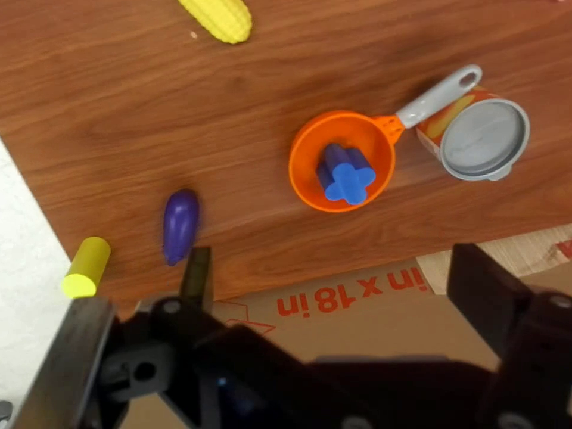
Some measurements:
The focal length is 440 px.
Query: If this photo were rotated 90 degrees clockwise, would the purple eggplant at x=181, y=224 end up above or below the yellow cylinder at x=87, y=264?
Result: below
Query: If a laser pointer held at the purple eggplant at x=181, y=224 put its dot on the peach can at x=484, y=138, in which direction across the image was it shining, right or left?
Result: right
Query: In top-left-origin pixel coordinates, is the y of the yellow cylinder at x=87, y=264 minus the y of the peach can at x=484, y=138 positive or negative?
Result: positive
Query: Which side of the image centre has room free of the peach can at x=484, y=138, right or left?
Result: left
